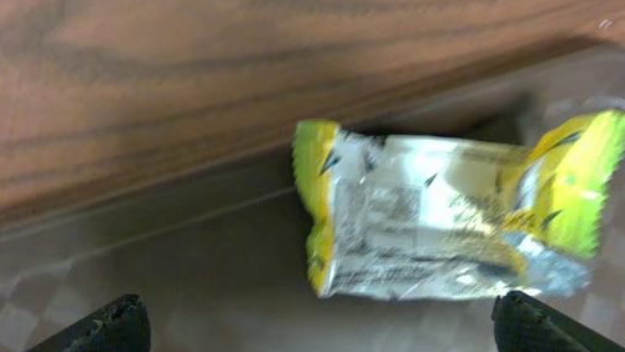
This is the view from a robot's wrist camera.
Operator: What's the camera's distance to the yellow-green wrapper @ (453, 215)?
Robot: 5.2 in.
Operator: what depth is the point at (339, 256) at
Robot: 4.8 in.
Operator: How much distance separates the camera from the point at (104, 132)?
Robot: 5.7 in.
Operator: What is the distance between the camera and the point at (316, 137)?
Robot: 4.9 in.
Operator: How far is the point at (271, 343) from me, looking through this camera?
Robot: 5.2 in.
